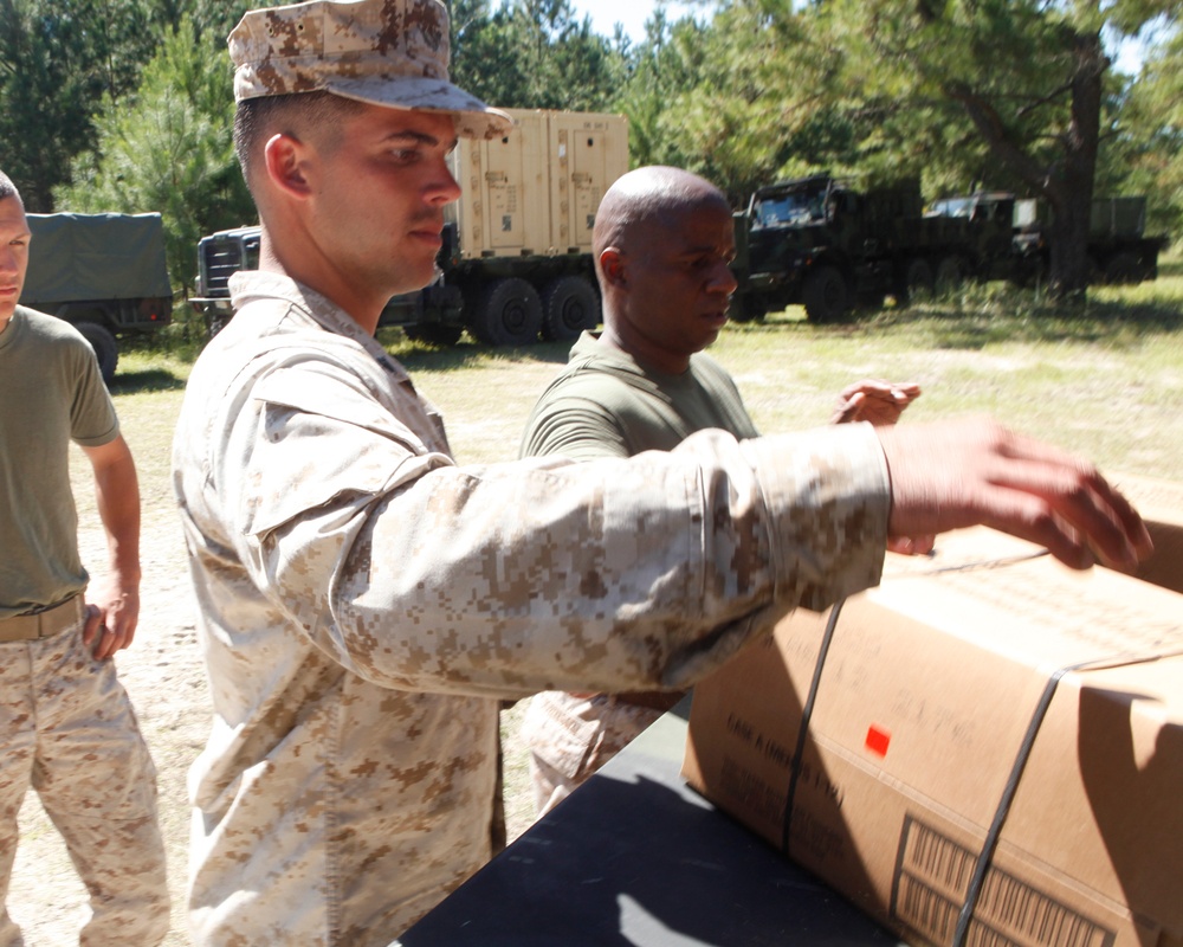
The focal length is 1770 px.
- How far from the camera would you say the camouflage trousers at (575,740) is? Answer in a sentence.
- The depth is 4.17 m.
